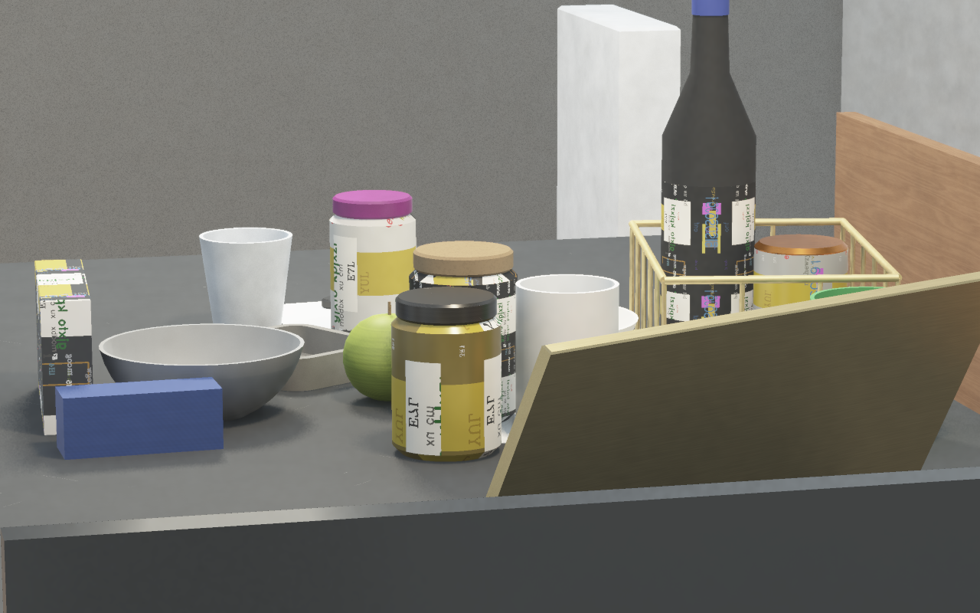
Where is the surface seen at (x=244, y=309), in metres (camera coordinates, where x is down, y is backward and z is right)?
(0.003, -2.548, -0.207)

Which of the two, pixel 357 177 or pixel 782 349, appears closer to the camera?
pixel 782 349

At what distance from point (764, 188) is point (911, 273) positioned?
3.363 m

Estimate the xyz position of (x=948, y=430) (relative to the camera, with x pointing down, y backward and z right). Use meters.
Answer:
(0.091, -2.239, 0.339)

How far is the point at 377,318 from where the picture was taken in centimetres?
232.3

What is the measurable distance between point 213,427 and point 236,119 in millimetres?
3524

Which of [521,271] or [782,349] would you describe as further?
[521,271]

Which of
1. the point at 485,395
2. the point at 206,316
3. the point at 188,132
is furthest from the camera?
the point at 188,132

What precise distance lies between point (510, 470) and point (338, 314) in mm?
933

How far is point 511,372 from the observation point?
2.258 meters

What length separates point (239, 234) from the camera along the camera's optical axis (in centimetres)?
260.3

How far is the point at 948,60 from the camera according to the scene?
600.0 centimetres

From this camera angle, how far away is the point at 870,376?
5.728 ft

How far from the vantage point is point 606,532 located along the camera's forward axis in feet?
4.114

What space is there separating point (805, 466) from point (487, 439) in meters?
0.429

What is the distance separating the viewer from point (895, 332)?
1732 millimetres

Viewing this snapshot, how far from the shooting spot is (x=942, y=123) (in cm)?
603.7

